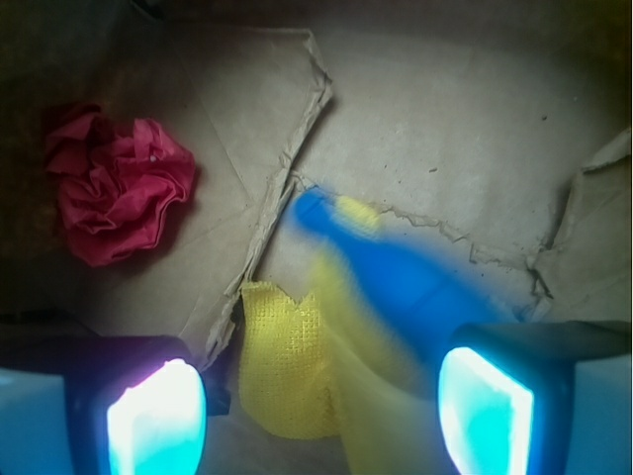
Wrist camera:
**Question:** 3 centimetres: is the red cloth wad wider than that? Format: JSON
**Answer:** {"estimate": true}

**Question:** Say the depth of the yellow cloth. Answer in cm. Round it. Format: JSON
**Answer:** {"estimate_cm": 12}

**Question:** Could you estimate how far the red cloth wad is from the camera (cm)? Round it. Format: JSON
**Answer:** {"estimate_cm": 12}

